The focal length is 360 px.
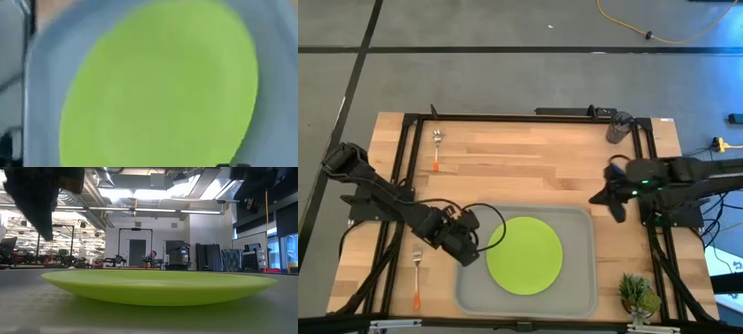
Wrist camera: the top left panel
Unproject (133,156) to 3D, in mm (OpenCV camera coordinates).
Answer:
(-15, 74, 362)

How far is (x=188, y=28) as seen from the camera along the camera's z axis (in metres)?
0.39

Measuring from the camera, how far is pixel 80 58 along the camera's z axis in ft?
1.69

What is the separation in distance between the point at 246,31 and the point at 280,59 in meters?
0.05

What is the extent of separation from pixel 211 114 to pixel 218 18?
10.8cm

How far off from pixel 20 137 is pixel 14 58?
0.592ft

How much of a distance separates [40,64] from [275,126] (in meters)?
0.38

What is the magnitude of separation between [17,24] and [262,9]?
1.548 feet

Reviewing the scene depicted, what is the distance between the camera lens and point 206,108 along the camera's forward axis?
32.8cm

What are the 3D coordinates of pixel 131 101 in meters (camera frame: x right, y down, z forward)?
(-0.018, 0.020, 0.397)

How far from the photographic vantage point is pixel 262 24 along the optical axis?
342 mm

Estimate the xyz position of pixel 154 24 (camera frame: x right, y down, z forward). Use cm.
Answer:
(0.8, -6.5, 41.4)

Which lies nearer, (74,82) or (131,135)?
(131,135)

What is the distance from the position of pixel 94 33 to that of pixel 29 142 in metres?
0.17

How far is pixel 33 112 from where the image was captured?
0.50 metres

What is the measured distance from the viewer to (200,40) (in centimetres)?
37.1

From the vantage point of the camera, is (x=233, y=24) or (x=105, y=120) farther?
(x=105, y=120)

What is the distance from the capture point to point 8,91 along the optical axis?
60.0 centimetres

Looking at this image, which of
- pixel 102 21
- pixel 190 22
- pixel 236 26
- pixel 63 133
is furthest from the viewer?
pixel 102 21

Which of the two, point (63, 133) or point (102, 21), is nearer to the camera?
point (63, 133)

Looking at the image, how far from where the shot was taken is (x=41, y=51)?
56.3 centimetres

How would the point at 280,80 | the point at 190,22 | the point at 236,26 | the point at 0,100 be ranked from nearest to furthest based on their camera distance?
1. the point at 280,80
2. the point at 236,26
3. the point at 190,22
4. the point at 0,100

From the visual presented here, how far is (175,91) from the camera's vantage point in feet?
1.19
